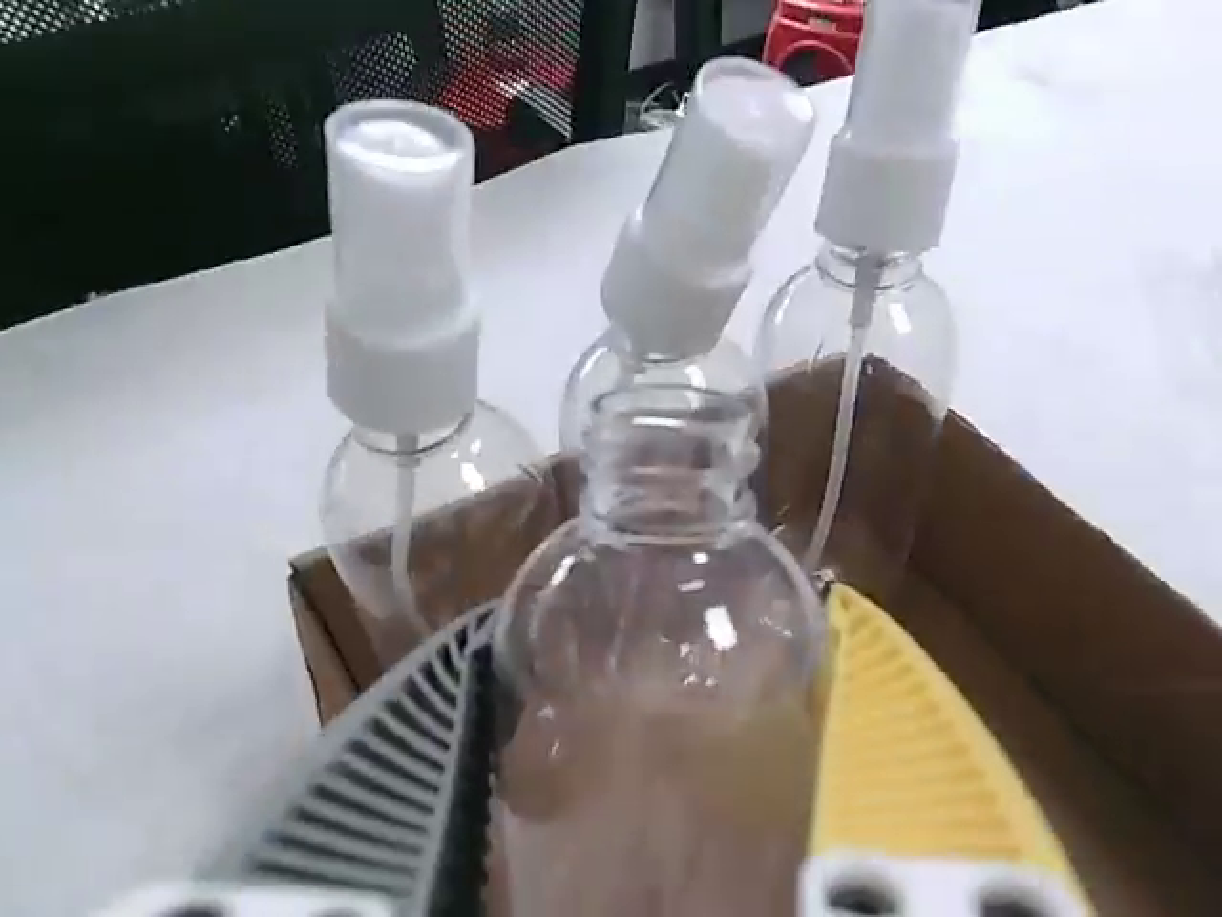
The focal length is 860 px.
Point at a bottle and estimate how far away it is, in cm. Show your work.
Location: (659, 635)
Edges: (493, 651), (821, 651)
Size in the image = 821 - 493 = 328 px
Actual size ~ 4.1 cm
Distance = focal length * actual size / size in the image = 860 * 4.1 / 328 = 10.7 cm
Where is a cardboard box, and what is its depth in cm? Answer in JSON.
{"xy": [1089, 667], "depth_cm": 19.1}
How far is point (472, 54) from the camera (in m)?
0.47
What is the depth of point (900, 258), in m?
0.16
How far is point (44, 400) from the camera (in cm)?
31.5
